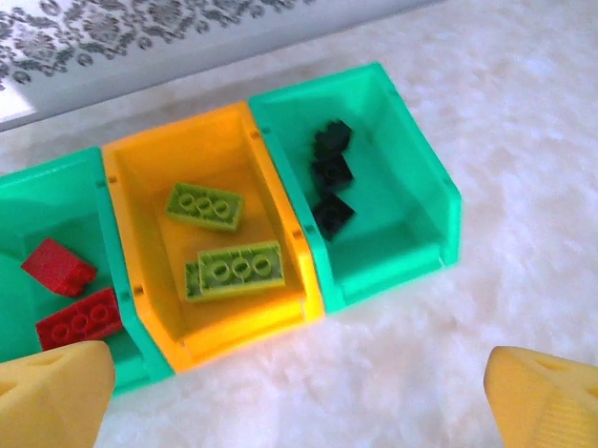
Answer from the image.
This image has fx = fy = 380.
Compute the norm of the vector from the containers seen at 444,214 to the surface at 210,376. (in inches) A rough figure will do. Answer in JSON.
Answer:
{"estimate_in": 9}
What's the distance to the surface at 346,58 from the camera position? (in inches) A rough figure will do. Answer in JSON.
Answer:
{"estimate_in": 17}
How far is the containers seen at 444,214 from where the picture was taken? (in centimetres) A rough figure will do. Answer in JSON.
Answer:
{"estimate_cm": 29}
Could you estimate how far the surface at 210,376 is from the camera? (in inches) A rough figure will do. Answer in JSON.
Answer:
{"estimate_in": 12}
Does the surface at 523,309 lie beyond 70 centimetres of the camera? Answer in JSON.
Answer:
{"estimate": false}
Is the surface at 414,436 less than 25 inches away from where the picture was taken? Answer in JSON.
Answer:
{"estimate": true}
